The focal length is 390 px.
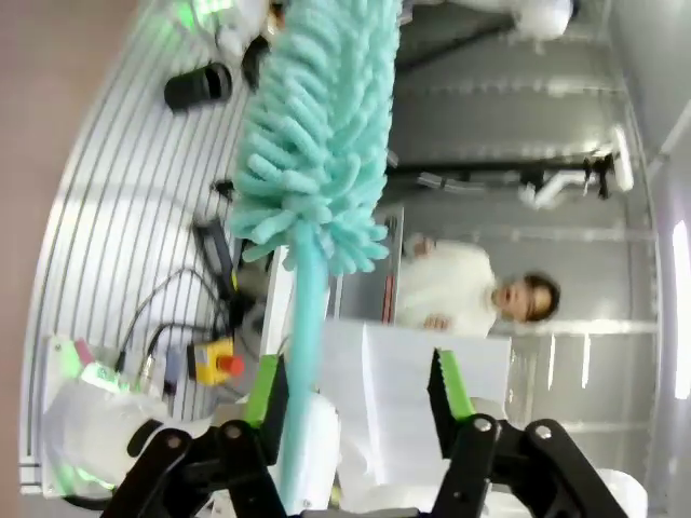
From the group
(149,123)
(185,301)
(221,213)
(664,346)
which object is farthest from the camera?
(664,346)

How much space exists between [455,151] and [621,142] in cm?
257.3

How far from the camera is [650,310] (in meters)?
1.853

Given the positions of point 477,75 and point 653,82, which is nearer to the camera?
point 653,82

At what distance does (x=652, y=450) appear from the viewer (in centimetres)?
163.4

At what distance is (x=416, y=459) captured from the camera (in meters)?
0.582

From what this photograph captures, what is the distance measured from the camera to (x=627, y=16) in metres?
2.217

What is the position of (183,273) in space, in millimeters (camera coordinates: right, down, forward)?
(-249, -5, 535)

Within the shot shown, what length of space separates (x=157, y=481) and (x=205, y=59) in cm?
64.4

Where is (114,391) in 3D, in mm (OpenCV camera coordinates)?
(-270, 130, 373)

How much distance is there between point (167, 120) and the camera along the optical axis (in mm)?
483

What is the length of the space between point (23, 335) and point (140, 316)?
18.2cm

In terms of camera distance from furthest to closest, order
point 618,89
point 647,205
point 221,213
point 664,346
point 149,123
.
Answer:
point 618,89, point 647,205, point 664,346, point 221,213, point 149,123

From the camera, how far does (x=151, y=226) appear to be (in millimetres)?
476

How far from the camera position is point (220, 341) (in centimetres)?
56.4

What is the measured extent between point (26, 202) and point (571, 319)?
2.379 m

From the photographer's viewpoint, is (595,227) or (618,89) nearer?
(595,227)

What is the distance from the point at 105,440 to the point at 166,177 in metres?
0.357

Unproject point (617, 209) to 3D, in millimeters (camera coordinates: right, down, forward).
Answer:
(1692, -428, 2076)

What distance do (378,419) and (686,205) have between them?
230.1 cm

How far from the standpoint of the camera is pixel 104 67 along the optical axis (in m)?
0.349

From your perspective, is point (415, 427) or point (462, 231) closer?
point (415, 427)

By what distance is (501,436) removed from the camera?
9.7cm
